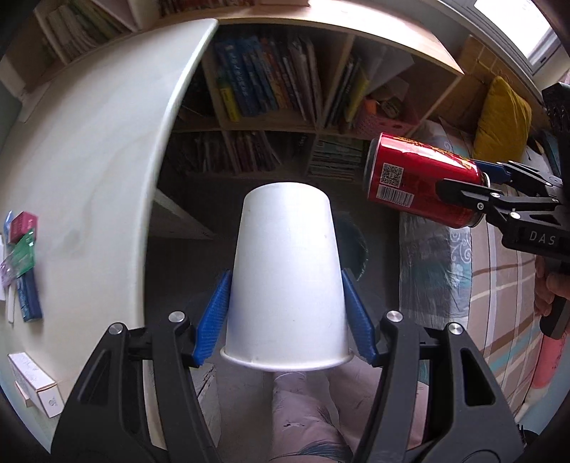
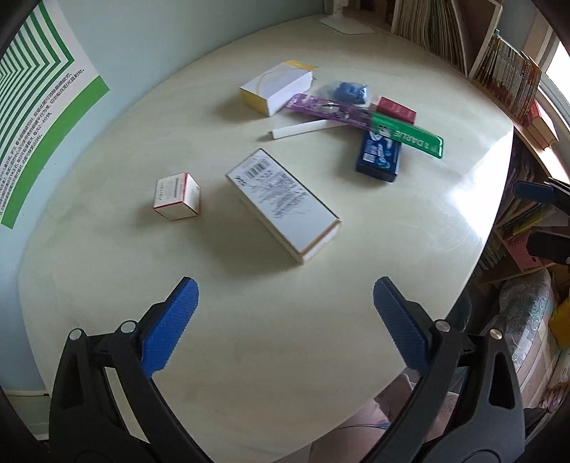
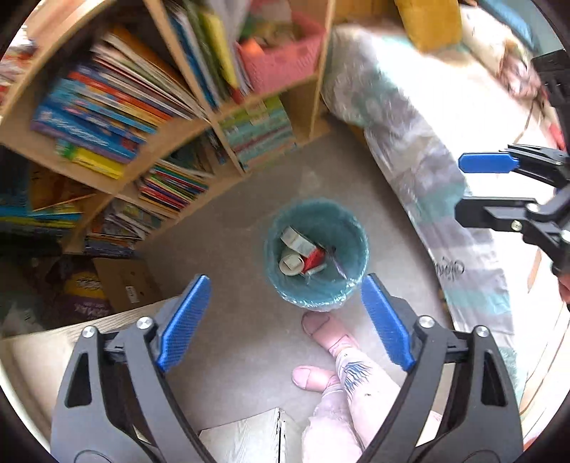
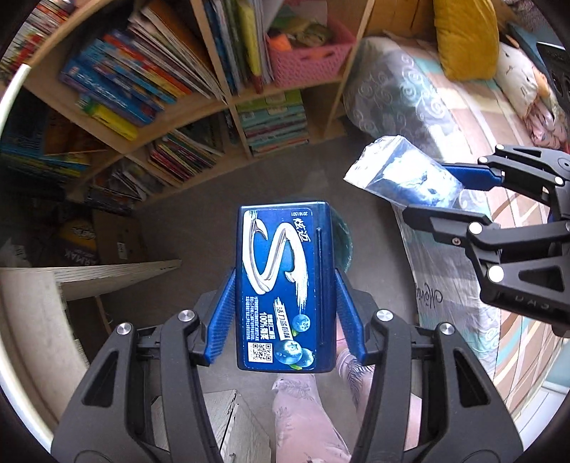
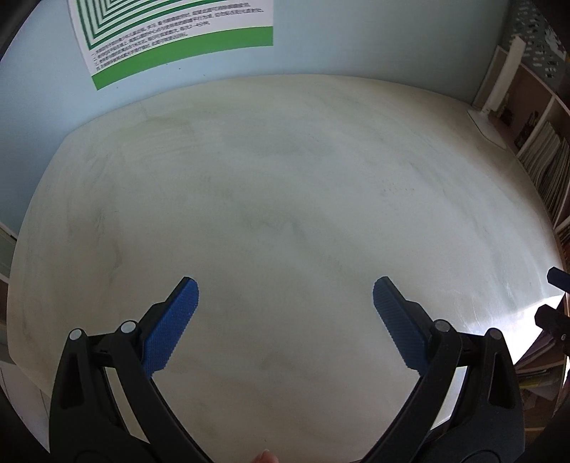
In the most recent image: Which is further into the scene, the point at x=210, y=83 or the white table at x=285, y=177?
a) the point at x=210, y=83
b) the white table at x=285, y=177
a
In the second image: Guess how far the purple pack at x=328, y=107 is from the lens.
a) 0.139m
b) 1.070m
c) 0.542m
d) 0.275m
d
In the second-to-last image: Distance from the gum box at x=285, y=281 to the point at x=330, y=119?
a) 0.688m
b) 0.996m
a
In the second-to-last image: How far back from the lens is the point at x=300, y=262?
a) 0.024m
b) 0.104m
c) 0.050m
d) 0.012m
b
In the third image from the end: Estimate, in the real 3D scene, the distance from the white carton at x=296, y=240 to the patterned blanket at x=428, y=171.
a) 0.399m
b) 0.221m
a
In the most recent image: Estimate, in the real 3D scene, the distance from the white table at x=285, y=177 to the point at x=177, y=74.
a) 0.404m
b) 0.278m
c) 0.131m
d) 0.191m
a
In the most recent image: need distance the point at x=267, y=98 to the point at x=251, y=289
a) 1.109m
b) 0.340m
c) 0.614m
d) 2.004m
b
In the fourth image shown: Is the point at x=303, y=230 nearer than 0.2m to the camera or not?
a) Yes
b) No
a
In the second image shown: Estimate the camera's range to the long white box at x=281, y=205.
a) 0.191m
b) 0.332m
a
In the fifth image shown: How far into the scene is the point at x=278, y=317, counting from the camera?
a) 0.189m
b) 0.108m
a
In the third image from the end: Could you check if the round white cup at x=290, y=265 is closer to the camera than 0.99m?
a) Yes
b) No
a
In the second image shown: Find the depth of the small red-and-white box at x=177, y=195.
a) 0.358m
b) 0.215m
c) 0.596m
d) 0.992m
b
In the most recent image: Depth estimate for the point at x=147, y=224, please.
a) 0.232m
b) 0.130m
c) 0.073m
a
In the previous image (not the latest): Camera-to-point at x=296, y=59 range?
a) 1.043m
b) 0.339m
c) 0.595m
b
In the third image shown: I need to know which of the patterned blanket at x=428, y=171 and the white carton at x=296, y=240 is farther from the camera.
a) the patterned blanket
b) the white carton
b
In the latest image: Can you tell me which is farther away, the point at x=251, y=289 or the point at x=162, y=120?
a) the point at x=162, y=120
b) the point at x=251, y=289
a
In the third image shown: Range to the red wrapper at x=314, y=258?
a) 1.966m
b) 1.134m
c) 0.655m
c
